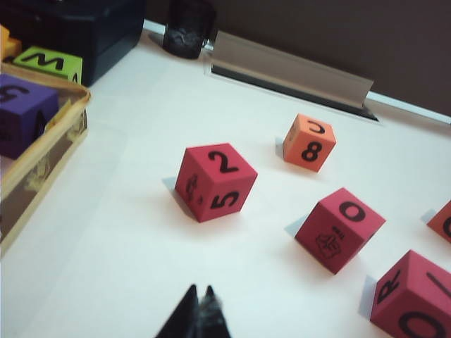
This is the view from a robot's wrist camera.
Is the purple block located at (25, 113) sitting left or right of the fingertips?
A. left
B. right

A. left

Given the gripper's current pointing direction, how far ahead of the fingertips is the purple block located at (25, 113)?
A. 383 millimetres
B. 181 millimetres

B. 181 millimetres

